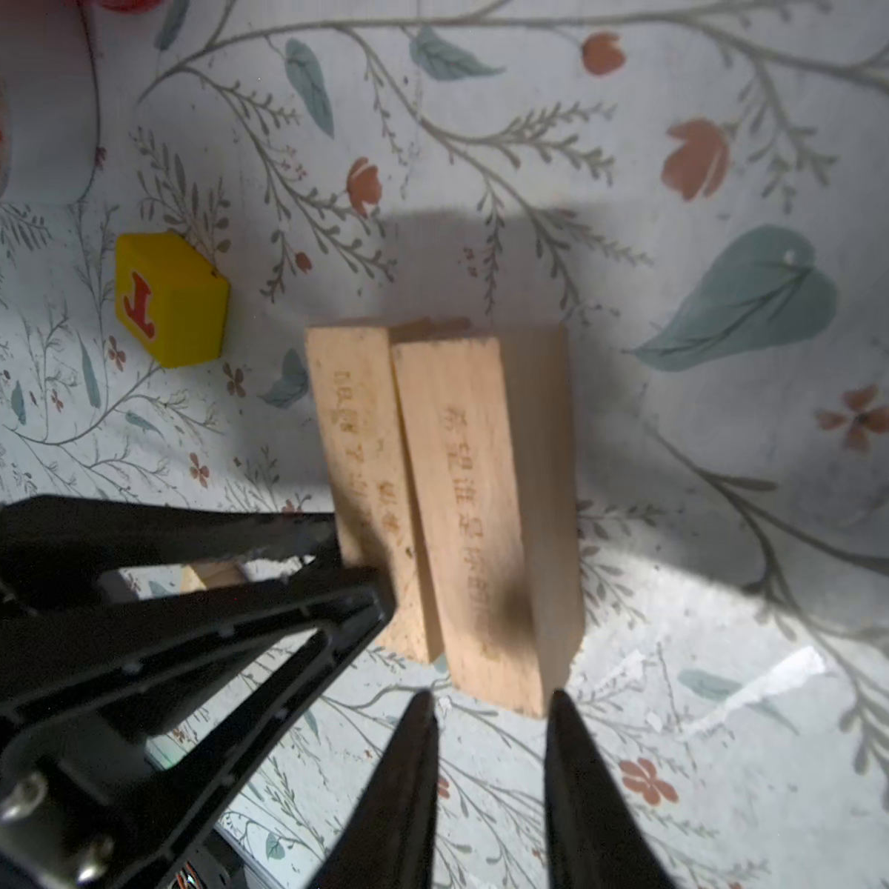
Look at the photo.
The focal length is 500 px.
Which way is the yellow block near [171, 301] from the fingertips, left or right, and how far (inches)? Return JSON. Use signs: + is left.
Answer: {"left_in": 3.7}
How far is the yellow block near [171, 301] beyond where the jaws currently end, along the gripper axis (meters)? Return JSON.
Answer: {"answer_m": 0.089}
